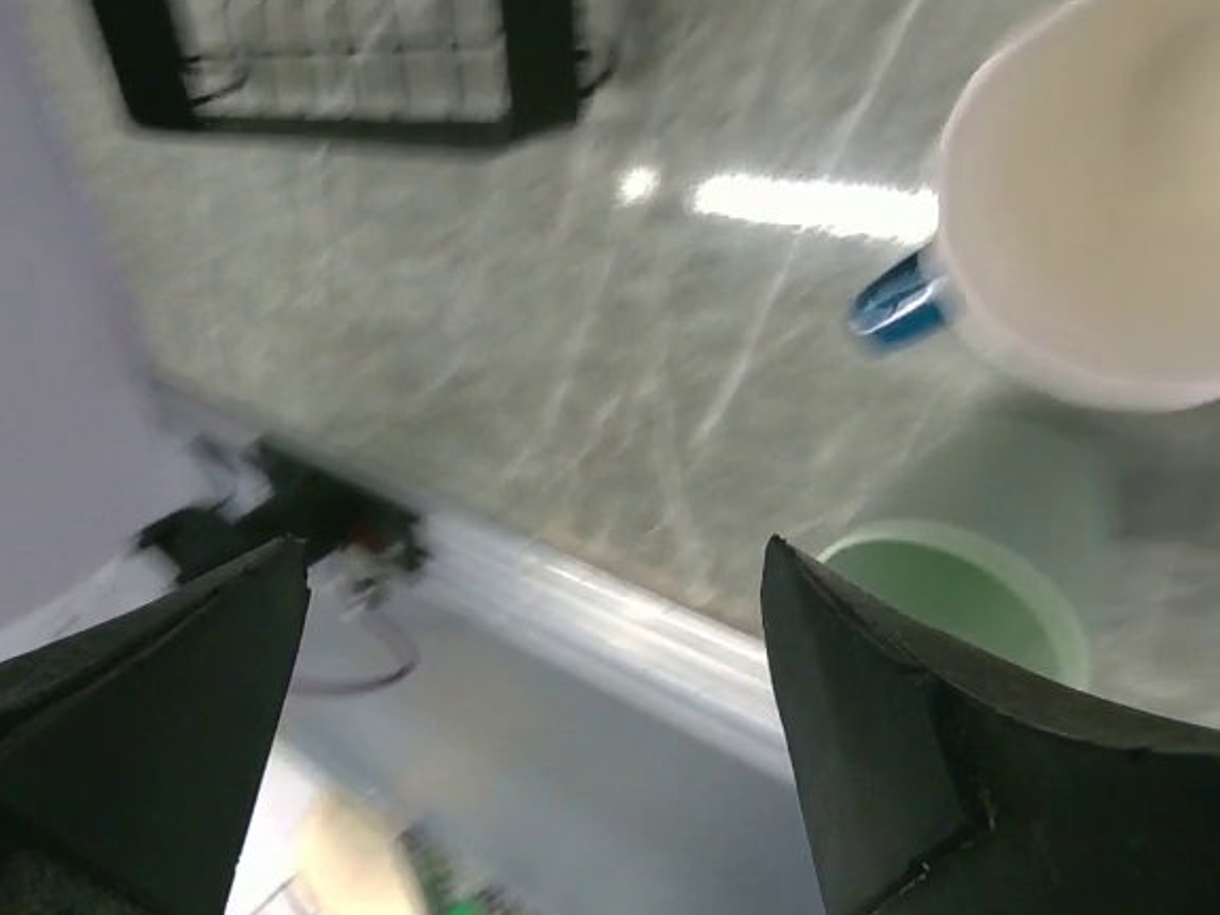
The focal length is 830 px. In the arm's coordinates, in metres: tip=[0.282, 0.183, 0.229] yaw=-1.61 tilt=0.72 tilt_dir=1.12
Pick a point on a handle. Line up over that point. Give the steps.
Handle: pixel (896, 312)
Going straight down, the gripper lands at: (939, 232)
Gap right in the picture ≈ 0.019 m (measured in the arm's xy plane; from this camera angle, the point appears left of the landing spot)
Gap up in the picture ≈ 0.011 m (measured in the arm's xy plane; from this camera angle, the point appears below the landing spot)
Picture right, in the arm's axes = (cos(yaw), sin(yaw)) = (cos(-1.61), sin(-1.61)) = (-0.039, -0.999)
Picture up, in the arm's axes = (-sin(yaw), cos(yaw)) = (0.999, -0.039)
Move = gap right × picture right + gap up × picture up = 0.019 × (-0.039, -0.999) + 0.011 × (0.999, -0.039) = (0.010, -0.019) m
Goal = tip + move = (0.282, 0.183) + (0.010, -0.019) = (0.292, 0.164) m
Distance to move = √(0.010² + (-0.019)²) = 0.021 m
Lined up to begin with (within 0.02 m)? 0.021 ≥ 0.02, so no
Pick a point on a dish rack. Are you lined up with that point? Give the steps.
Dish rack: pixel (469, 49)
Going straight down, the gripper lands at: (939, 232)
Gap right in the picture ≈ -0.218 m
Gap up in the picture ≈ 0.037 m
Picture right, in the arm's axes = (cos(yaw), sin(yaw)) = (cos(-1.61), sin(-1.61)) = (-0.039, -0.999)
Picture up, in the arm's axes = (-sin(yaw), cos(yaw)) = (0.999, -0.039)
Move = gap right × picture right + gap up × picture up = -0.218 × (-0.039, -0.999) + 0.037 × (0.999, -0.039) = (0.045, 0.216) m
Goal = tip + move = (0.282, 0.183) + (0.045, 0.216) = (0.327, 0.399) m
Distance to move = √(0.045² + 0.216²) = 0.221 m
Lined up (within 0.02 m)? 0.221 ≥ 0.02, so no
